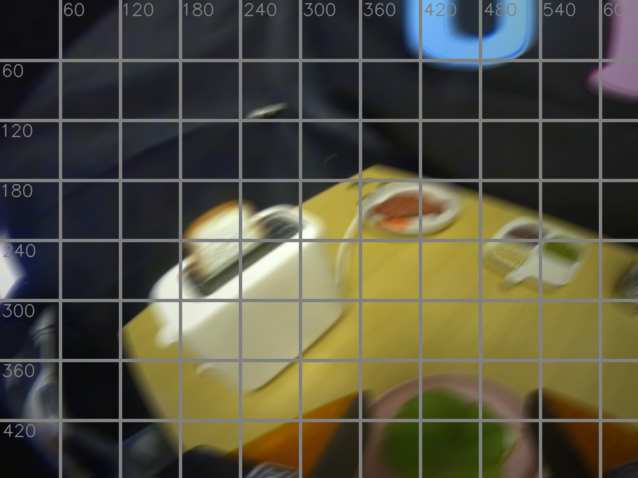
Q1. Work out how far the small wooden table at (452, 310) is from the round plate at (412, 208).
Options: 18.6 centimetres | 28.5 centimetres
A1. 28.5 centimetres

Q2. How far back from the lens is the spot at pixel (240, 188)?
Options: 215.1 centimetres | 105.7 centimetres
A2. 105.7 centimetres

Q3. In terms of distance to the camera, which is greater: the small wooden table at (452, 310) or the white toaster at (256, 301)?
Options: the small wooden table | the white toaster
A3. the small wooden table

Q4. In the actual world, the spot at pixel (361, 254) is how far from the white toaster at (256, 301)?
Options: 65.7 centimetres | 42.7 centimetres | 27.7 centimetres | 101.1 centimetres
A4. 27.7 centimetres

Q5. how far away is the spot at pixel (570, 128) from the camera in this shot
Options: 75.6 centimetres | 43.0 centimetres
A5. 43.0 centimetres

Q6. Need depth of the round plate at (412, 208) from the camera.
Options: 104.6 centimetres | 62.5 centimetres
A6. 62.5 centimetres

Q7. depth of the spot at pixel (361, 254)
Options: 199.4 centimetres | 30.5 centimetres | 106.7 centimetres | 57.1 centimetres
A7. 57.1 centimetres

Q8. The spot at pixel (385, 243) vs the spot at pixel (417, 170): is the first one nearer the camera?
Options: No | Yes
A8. Yes

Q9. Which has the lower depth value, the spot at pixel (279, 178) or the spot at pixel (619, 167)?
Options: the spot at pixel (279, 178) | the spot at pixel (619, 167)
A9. the spot at pixel (619, 167)

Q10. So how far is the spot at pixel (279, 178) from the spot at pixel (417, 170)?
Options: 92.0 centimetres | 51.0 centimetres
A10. 51.0 centimetres

